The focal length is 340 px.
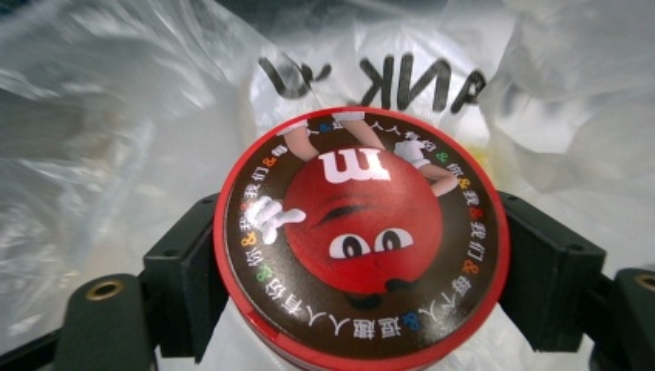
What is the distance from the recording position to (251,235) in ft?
0.204

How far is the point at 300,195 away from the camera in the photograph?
0.214ft

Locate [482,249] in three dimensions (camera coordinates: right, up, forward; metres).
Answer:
(0.029, -0.012, 0.061)

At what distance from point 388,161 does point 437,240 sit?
0.061ft

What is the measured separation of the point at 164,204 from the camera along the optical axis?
0.227 m

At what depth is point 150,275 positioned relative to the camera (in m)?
0.061

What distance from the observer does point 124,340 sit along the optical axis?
1.91 inches

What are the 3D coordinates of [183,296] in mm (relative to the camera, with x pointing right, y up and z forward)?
(-26, -20, 61)

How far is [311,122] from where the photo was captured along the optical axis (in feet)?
0.251

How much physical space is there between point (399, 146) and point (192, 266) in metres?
0.048

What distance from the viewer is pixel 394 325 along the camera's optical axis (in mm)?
54

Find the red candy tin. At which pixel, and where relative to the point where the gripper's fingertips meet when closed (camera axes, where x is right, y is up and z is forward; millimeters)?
(360, 232), offset (-3, -2, -52)

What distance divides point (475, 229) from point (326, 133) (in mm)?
36

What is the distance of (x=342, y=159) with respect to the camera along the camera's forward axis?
0.069m

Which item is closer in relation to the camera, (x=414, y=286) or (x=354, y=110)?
(x=414, y=286)

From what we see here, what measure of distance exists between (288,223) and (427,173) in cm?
3.0
